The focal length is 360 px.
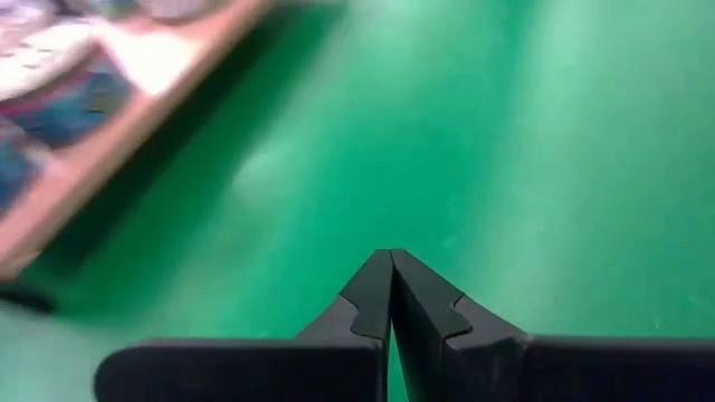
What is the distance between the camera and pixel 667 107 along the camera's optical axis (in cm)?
20.2

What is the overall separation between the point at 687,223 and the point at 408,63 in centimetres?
19.9

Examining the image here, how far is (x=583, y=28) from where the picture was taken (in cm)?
25.5

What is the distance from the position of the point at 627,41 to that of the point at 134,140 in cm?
33.4

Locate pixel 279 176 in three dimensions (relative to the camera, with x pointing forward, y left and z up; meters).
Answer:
(0.240, 0.053, 0.018)

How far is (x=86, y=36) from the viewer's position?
226 mm

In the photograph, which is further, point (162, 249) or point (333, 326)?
point (162, 249)

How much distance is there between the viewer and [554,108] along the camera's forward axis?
220 mm

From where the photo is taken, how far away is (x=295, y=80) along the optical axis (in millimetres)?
299

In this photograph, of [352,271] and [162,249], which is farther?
[162,249]

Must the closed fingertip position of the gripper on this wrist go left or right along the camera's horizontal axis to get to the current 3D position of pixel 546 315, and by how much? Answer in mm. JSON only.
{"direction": "right", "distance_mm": 71}

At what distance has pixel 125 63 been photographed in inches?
11.32

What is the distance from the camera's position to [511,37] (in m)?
0.268

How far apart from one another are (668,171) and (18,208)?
35.6 centimetres

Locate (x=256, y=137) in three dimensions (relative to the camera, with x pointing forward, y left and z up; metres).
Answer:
(0.268, 0.077, 0.049)

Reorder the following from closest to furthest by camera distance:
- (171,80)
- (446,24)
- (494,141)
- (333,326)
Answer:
(333,326) < (494,141) < (171,80) < (446,24)

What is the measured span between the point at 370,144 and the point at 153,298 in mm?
161

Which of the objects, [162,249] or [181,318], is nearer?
[181,318]

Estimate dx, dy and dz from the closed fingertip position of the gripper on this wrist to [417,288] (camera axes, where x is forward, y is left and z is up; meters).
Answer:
(-0.032, -0.002, 0.001)

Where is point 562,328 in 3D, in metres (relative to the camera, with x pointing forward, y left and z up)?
(0.152, -0.086, -0.053)

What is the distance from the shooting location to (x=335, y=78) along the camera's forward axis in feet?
0.946

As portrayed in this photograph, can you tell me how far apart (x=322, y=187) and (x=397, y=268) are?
0.144 m

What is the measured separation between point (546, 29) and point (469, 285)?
209 mm

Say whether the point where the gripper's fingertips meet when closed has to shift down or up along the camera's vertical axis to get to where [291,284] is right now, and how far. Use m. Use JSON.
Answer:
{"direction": "down", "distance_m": 0.024}

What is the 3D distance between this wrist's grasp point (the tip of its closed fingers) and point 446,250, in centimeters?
8.2

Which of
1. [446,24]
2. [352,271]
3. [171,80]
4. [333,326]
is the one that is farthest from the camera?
[446,24]

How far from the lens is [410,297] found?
0.253 feet
